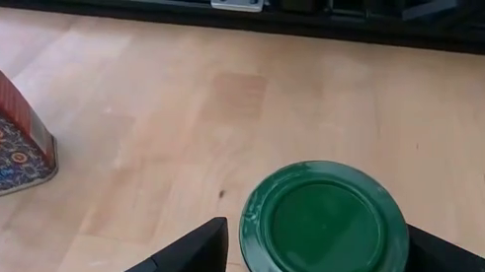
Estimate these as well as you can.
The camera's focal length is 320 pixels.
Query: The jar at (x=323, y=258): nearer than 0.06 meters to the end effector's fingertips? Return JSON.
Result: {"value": true}
